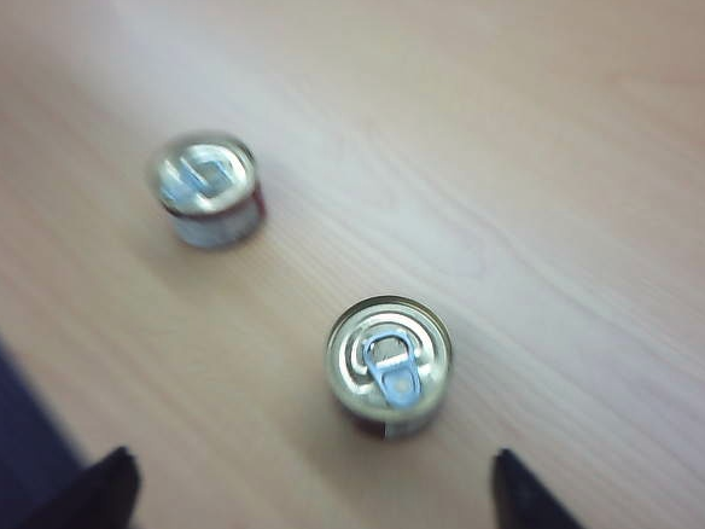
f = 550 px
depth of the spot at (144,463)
Around 0.245 m.

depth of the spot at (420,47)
Around 0.405 m.

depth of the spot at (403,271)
Around 0.296 m.

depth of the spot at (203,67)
Around 0.401 m.

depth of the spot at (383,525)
Around 0.228 m.

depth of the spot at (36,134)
Around 0.366 m.

